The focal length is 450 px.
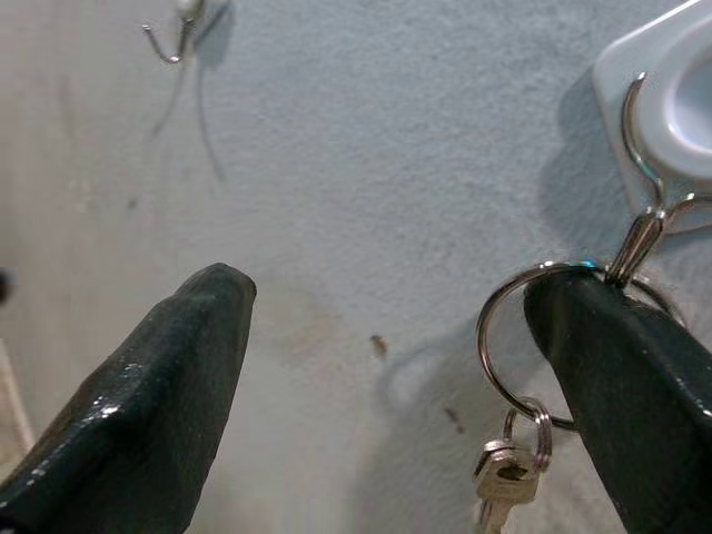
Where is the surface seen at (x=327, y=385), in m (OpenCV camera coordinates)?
(-0.012, 0.051, 0.186)

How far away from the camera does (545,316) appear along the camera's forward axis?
0.097 metres

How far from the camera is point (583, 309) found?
82 mm

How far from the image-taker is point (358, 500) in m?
0.182

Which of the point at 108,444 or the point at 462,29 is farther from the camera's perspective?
the point at 462,29

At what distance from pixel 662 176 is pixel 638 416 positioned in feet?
0.176

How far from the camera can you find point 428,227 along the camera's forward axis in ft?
0.452

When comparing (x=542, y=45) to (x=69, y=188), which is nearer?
(x=542, y=45)

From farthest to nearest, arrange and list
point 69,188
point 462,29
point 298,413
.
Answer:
point 69,188 > point 298,413 > point 462,29

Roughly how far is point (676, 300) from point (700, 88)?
0.042 metres

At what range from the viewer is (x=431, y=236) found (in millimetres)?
137

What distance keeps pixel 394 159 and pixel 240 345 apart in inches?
3.13

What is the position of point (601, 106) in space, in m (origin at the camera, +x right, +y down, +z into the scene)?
(0.055, -0.035, 0.100)

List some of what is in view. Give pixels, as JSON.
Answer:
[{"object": "ring", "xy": [497, 348]}]

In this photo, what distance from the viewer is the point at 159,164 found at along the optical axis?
264 millimetres

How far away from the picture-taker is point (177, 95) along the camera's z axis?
238mm

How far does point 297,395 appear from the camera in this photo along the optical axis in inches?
7.92

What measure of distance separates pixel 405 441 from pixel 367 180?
0.303ft
